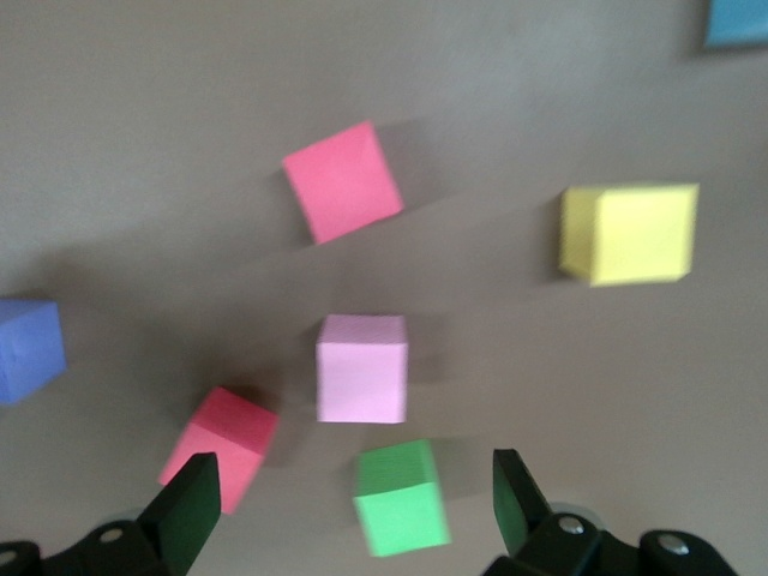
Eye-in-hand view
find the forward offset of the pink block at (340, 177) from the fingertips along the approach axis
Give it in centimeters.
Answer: The pink block at (340, 177) is 14 cm ahead.
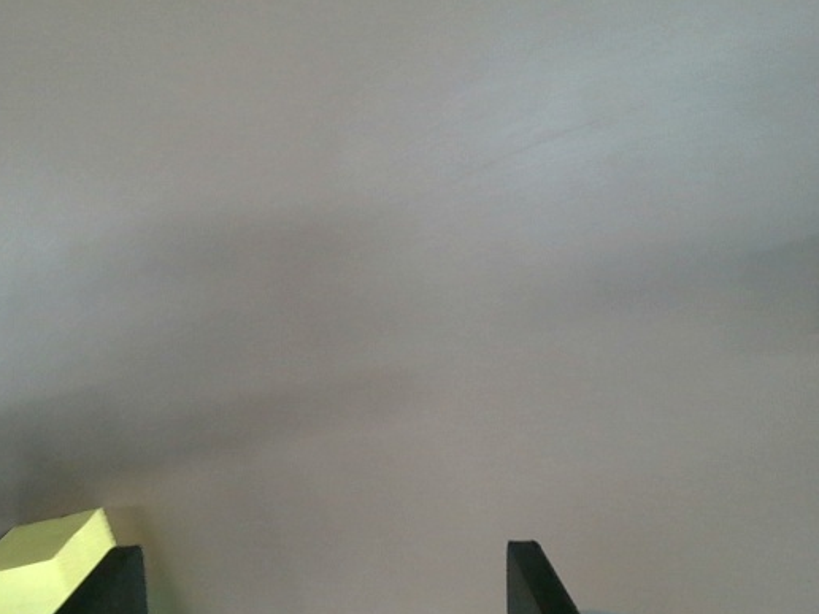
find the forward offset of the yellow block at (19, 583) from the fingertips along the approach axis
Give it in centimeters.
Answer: The yellow block at (19, 583) is 18 cm ahead.
